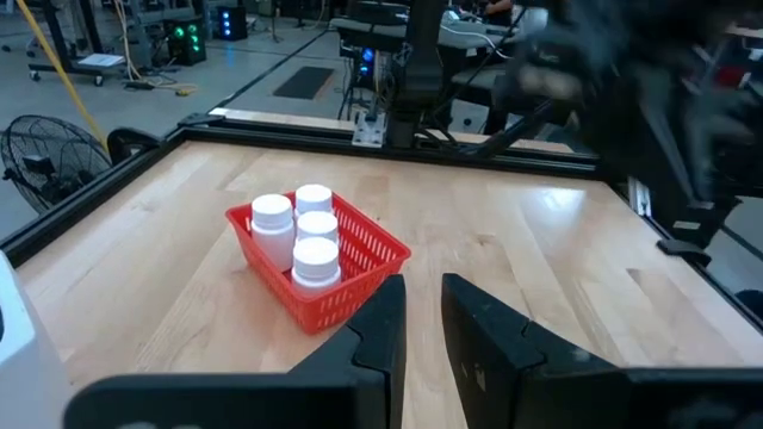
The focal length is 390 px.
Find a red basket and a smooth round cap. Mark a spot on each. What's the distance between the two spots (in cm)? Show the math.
Red basket: at (374, 255), depth ~ 38.1 cm
Smooth round cap: at (314, 194), depth ~ 38.2 cm
Difference across the image ~ 8.5 cm
Depth difference = 38.2 - 38.1 = 0.1 cm
Distance = sqrt(difference across the image**2 + depth difference**2) = sqrt(8.5**2 + 0.1**2) = 8.5 cm
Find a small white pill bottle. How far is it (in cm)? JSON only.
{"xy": [271, 206], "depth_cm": 35.8}
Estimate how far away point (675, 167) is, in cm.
20.4
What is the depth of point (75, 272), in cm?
36.5
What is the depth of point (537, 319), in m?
0.368
